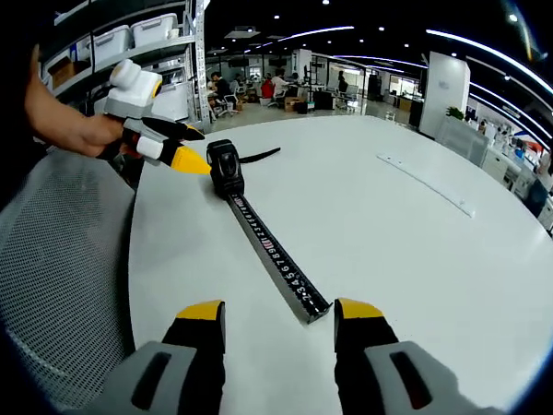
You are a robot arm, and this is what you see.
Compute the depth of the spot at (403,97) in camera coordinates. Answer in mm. 4232 mm
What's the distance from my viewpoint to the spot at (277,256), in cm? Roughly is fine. 21 cm
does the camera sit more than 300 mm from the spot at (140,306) no
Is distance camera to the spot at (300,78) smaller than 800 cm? yes
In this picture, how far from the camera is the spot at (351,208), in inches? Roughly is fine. 12 in
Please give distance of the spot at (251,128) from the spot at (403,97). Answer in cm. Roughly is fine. 606 cm
